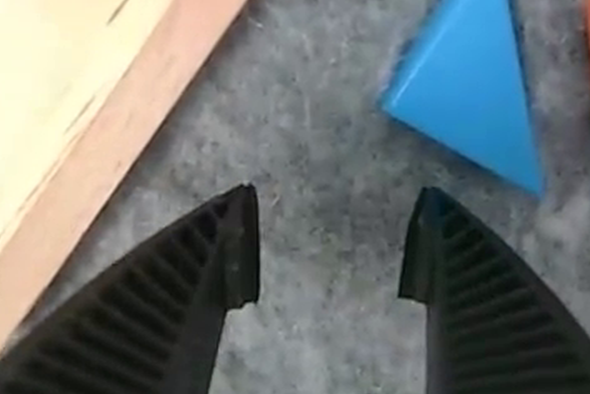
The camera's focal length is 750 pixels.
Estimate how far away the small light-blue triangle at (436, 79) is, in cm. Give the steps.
True span ~ 2.3 cm
Opposite edges: (387, 89), (520, 64)
Apparent span = sqrt((520 - 387)**2 + (89 - 64)**2) = 135 px
Depth = focal length * true span / apparent span = 750 * 2.3 / 135 = 12.8 cm
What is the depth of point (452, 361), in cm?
9.1
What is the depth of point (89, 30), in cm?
12.9
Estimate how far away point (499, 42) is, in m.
0.127
